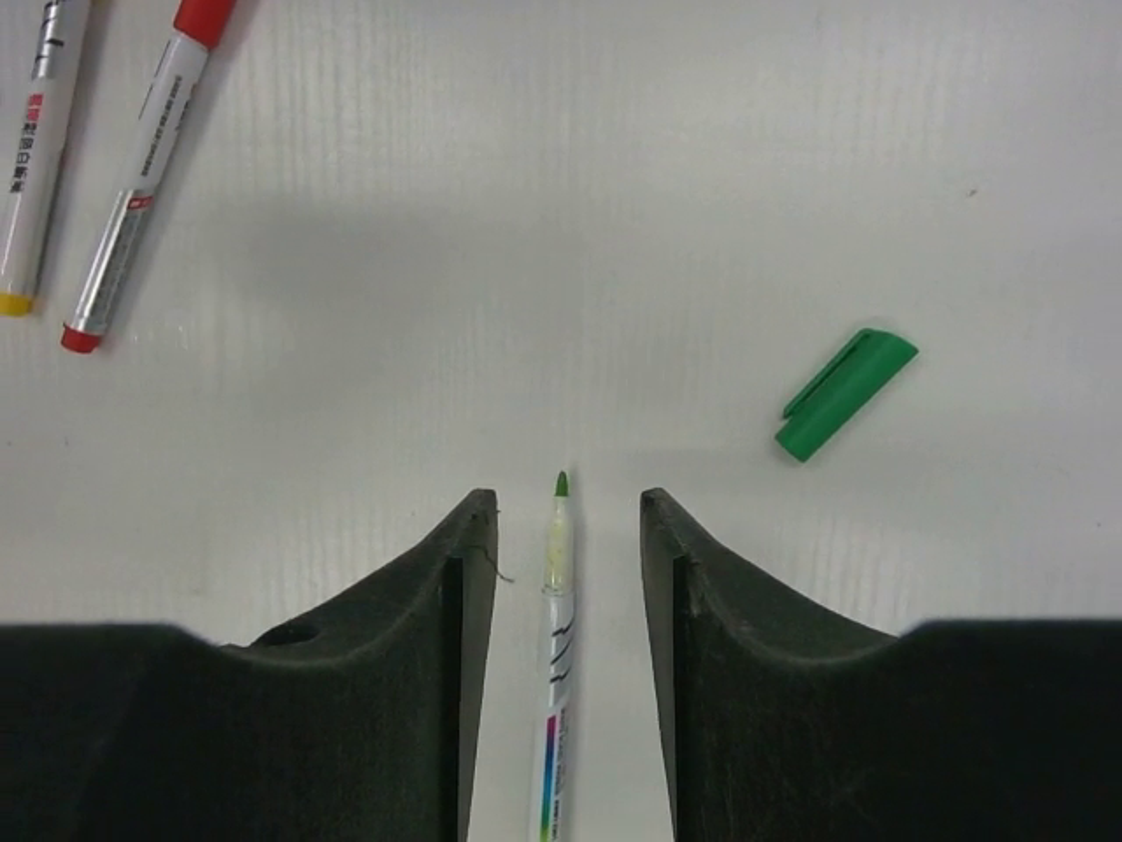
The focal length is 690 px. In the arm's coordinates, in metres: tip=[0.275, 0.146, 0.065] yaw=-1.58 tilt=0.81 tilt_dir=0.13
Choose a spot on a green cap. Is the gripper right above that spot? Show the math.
Green cap: pixel (873, 355)
Where the gripper would land: (597, 467)
Error right in the image: about 0.074 m
Error up in the image: about 0.032 m
Image right, in the arm's axes = (cos(yaw), sin(yaw)) = (cos(-1.58), sin(-1.58)) = (-0.009, -1.000)
Image up, in the arm's axes = (-sin(yaw), cos(yaw)) = (1.000, -0.009)
Move = error right * image right + error up * image up = 0.074 * (-0.009, -1.000) + 0.032 * (1.000, -0.009) = (0.031, -0.074) m
Target = tip + move = (0.275, 0.146) + (0.031, -0.074) = (0.306, 0.072) m
Length of the move = sqrt(0.031^2 + (-0.074)^2) = 0.080 m
Lined up (within 0.02 m)? 0.080 >= 0.02, so no
